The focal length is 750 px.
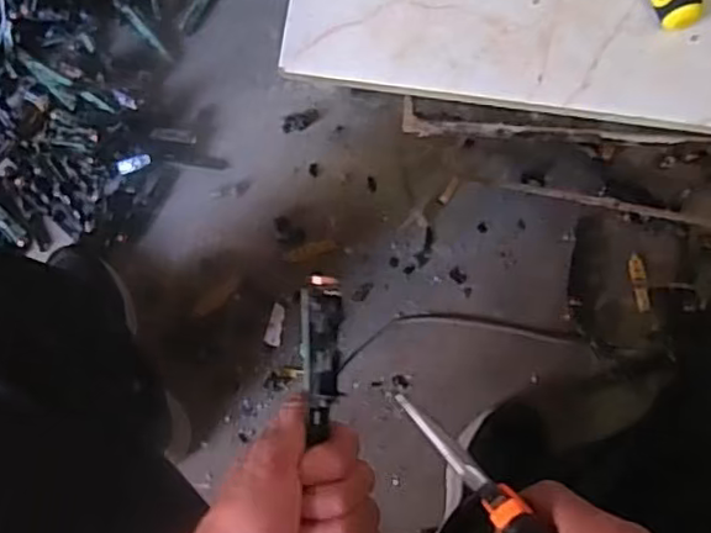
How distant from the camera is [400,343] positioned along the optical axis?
0.826 m

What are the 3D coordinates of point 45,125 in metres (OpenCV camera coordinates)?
(-0.351, -0.158, 0.810)

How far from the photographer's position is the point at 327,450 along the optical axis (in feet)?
1.223

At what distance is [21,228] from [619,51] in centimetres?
63.4

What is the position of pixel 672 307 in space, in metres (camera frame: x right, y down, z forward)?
(0.331, 0.045, 0.844)

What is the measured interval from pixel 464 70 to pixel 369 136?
0.459 m

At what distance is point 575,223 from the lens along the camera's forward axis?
863mm

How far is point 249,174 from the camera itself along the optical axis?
0.848 meters

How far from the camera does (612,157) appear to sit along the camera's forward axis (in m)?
0.872

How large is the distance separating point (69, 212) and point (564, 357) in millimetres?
561

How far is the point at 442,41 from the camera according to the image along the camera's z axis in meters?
0.424

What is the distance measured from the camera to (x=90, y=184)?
2.630 ft

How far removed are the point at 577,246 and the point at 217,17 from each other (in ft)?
1.591

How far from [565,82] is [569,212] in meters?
0.455

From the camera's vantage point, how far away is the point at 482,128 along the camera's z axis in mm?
434

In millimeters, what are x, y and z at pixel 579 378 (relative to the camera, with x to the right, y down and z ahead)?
(228, 117, 811)

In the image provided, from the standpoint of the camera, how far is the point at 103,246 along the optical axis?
0.812 m

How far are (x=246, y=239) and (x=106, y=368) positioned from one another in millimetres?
230
